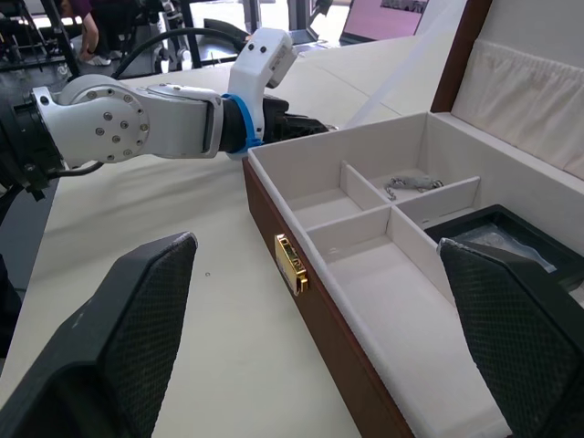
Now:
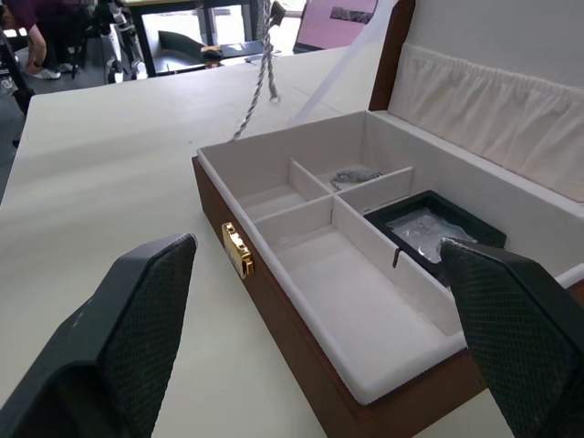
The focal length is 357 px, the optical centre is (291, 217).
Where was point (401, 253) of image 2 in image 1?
hidden
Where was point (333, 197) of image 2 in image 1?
[391, 207]
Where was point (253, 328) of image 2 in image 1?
[302, 345]
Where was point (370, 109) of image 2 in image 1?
[432, 110]
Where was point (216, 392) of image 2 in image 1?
[263, 415]
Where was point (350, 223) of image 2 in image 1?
[408, 236]
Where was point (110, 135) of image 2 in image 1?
hidden
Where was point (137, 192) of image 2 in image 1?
[183, 188]
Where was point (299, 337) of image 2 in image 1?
[360, 371]
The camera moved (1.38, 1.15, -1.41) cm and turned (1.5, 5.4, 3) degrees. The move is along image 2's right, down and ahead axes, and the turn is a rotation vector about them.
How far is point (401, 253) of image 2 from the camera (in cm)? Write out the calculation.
In image 1: hidden, so can't triangulate
Estimated depth ≈ 21.2 cm
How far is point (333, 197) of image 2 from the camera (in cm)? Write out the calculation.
In image 1: (391, 207)
Lens distortion: small
Corrected for the turn = (391, 207) rotated by (-1.5, -5.4, -3) degrees = (355, 212)
Parallax in x = 355 − 333 = 22 px
Pixels from centre = 355 − 291 = 64 px
Depth = (focal length × move right − pixels from centre × move ahead) / parallax = (357 × 1.38 − 64 × (-1.41)) / 22 = (492.66 − (-90.24)) / 22 = 582.9 / 22 = 26.5 cm
